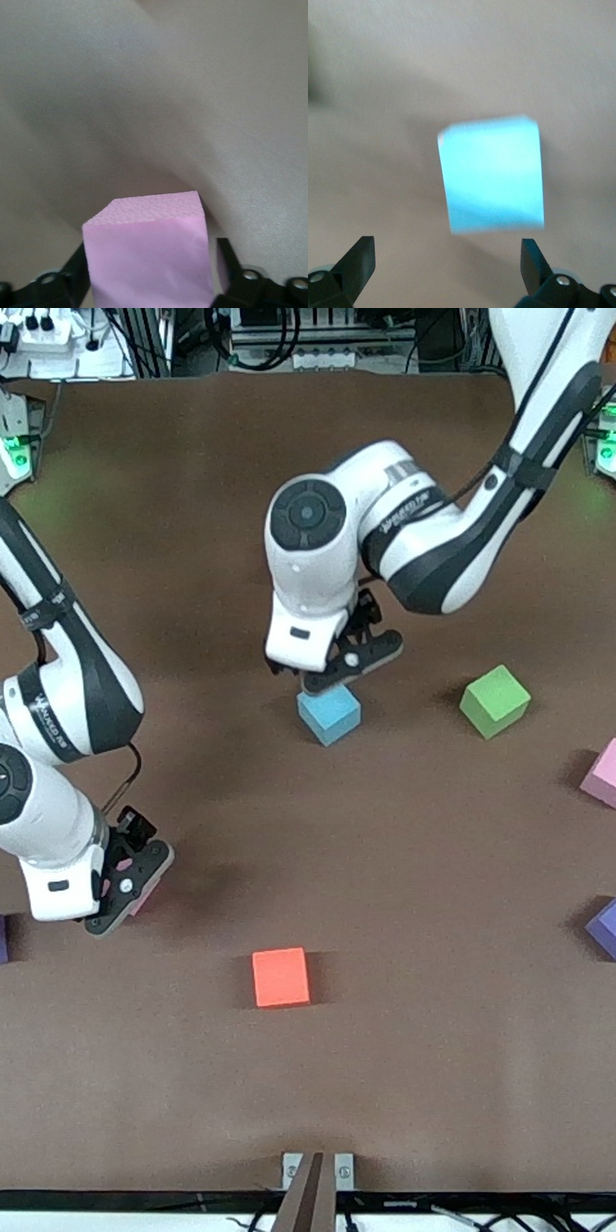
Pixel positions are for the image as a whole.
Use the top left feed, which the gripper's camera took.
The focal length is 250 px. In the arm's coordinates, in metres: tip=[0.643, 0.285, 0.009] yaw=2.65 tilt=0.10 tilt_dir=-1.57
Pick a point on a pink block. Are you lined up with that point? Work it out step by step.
Pink block: at (150, 253)
Going straight down, the gripper lands at: (157, 245)
Gap right in the image ≈ 0.002 m
Gap up in the image ≈ 0.015 m (measured in the arm's xy plane; from this camera angle, the point appears below the landing spot)
Image right, in the arm's axes = (cos(yaw), sin(yaw)) = (cos(2.65), sin(2.65)) = (-0.882, 0.472)
Image up, in the arm's axes = (-sin(yaw), cos(yaw)) = (-0.472, -0.882)
Move = gap right × image right + gap up × image up = 0.002 × (-0.882, 0.472) + 0.015 × (-0.472, -0.882) = (-0.009, -0.012) m
New position = tip + move = (0.643, 0.285) + (-0.009, -0.012) = (0.634, 0.273) m
Length of the move = √((-0.009)² + (-0.012)²) = 0.015 m
Lined up (within 0.02 m)? 0.015 < 0.02, so yes
